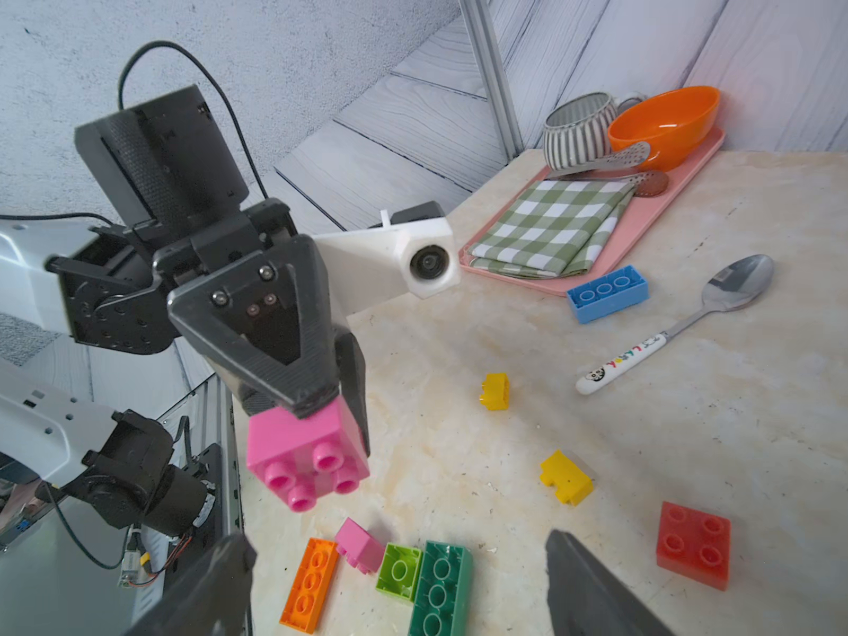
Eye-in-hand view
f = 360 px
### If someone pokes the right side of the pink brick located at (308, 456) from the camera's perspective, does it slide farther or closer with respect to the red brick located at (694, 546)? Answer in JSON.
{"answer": "farther"}

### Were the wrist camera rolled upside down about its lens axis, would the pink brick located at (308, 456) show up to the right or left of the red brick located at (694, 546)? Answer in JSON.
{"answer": "right"}

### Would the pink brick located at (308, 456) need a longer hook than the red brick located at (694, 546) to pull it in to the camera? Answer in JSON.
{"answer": "no"}

